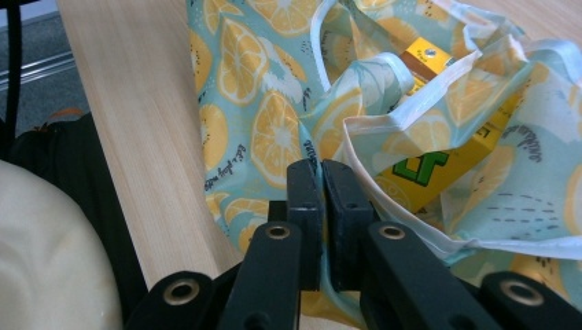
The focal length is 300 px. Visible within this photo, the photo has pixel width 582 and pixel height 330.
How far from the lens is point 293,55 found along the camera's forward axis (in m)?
0.190

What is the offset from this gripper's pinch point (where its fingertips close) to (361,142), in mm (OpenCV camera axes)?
(22, -16, 17)

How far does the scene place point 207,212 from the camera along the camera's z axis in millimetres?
225

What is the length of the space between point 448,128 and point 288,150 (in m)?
0.072

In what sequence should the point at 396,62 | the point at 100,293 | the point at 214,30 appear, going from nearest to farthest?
the point at 396,62, the point at 214,30, the point at 100,293

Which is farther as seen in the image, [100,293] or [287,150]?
[100,293]

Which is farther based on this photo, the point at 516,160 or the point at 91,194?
the point at 91,194

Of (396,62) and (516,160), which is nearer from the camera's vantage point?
(516,160)

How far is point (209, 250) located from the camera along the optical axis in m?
0.212

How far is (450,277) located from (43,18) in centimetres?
165.0

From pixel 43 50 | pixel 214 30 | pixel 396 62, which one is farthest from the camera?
pixel 43 50

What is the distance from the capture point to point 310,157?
12.9 cm

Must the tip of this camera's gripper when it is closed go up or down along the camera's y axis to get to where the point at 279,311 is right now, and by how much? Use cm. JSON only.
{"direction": "down", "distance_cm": 1.7}

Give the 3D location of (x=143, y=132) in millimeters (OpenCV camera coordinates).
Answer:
(-127, -28, 257)

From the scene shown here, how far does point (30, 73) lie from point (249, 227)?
1.366 meters

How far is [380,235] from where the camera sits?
68 mm

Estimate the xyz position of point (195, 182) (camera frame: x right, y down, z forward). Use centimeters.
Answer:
(-7.5, 1.4, 23.7)

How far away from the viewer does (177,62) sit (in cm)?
29.6

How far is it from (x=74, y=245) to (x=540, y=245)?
286mm

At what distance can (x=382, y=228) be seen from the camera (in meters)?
0.071

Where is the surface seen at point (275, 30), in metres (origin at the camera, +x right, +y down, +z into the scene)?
(-0.010, -0.088, 0.196)

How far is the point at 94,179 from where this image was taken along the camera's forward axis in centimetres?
31.4

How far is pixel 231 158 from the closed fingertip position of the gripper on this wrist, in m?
0.077

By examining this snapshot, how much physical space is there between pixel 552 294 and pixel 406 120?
79 mm

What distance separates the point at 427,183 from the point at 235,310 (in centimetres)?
15.7

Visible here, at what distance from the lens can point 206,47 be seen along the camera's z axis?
204 mm

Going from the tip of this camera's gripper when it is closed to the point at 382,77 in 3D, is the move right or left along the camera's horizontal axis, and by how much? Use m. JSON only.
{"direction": "right", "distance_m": 0.033}
